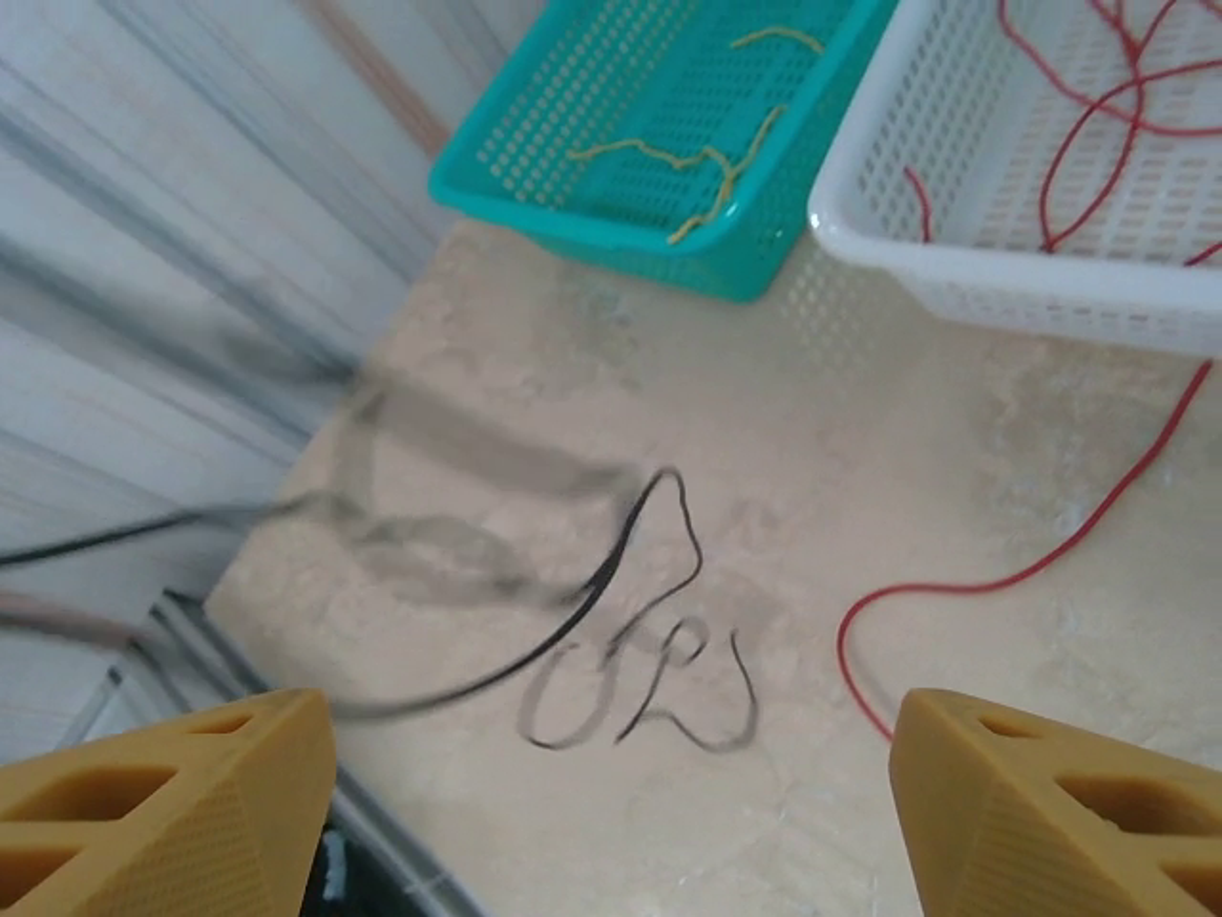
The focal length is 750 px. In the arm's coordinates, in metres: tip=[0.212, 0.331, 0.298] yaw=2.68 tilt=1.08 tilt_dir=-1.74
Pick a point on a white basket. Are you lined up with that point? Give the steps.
White basket: at (951, 104)
Going straight down, the gripper lands at: (936, 848)
Error right in the image: about 0.088 m
Error up in the image: about 0.349 m
Image right, in the arm's axes = (cos(yaw), sin(yaw)) = (cos(2.68), sin(2.68)) = (-0.895, 0.445)
Image up, in the arm's axes = (-sin(yaw), cos(yaw)) = (-0.445, -0.895)
Move = error right * image right + error up * image up = 0.088 * (-0.895, 0.445) + 0.349 * (-0.445, -0.895) = (-0.234, -0.273) m
Target = tip + move = (0.212, 0.331) + (-0.234, -0.273) = (-0.022, 0.058) m
Distance to move = sqrt((-0.234)^2 + (-0.273)^2) = 0.360 m
Lined up (within 0.02 m)? 0.360 >= 0.02, so no
